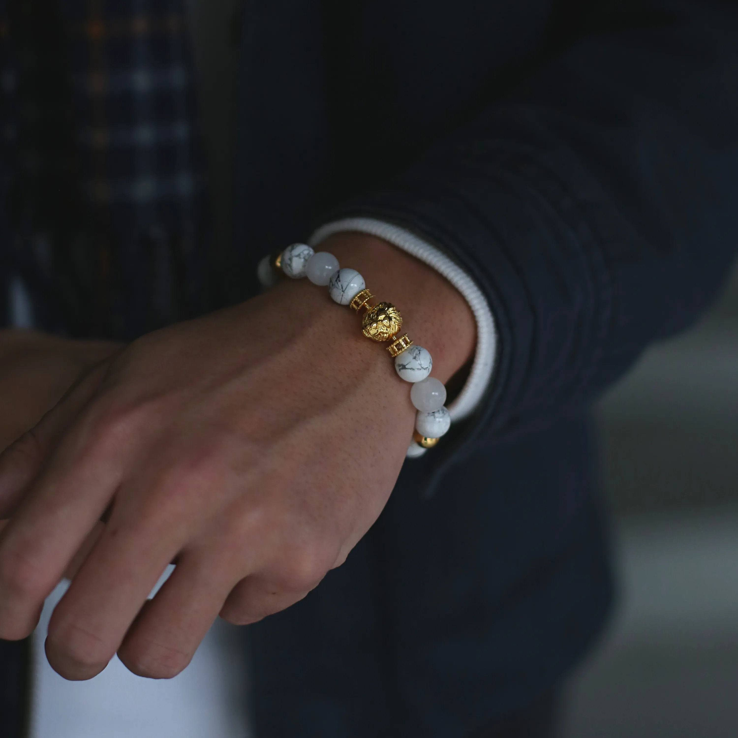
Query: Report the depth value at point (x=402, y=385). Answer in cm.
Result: 24.6 cm
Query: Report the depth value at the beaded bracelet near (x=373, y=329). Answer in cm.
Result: 24.3 cm
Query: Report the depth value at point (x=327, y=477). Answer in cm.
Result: 22.2 cm
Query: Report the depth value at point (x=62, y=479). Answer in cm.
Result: 21.3 cm
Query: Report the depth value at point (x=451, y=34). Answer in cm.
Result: 31.2 cm
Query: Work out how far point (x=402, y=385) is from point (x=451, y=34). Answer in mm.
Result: 133 mm
